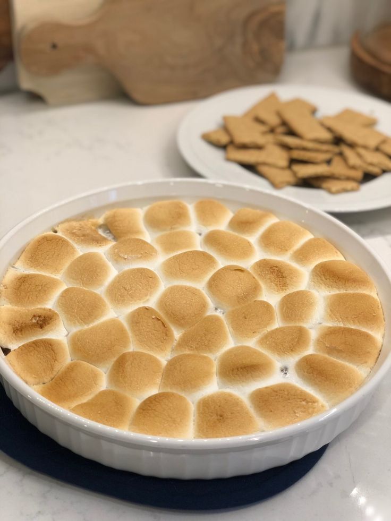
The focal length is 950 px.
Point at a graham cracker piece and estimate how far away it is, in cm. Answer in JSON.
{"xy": [305, 144], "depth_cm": 90.5}
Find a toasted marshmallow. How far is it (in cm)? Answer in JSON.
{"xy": [285, 404], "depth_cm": 63.9}
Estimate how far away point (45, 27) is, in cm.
94.8
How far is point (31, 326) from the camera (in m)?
0.68
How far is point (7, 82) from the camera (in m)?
1.04
